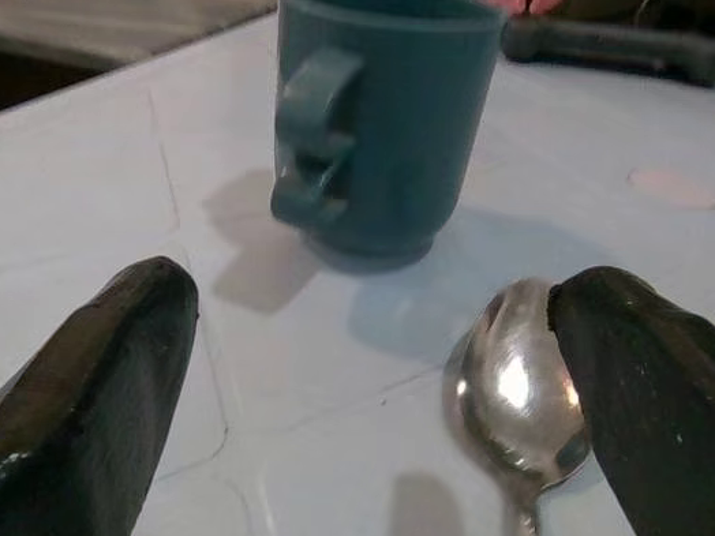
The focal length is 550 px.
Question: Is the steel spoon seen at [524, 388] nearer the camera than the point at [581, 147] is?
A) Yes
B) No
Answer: A)

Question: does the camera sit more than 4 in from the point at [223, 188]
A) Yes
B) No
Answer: A)

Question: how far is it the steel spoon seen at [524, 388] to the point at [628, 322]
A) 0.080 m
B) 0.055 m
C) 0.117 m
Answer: A)

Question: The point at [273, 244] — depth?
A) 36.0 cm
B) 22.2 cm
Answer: B)

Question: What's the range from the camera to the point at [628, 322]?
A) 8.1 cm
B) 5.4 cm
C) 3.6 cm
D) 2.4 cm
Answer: A)

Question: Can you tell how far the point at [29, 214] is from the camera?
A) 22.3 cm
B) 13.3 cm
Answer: A)

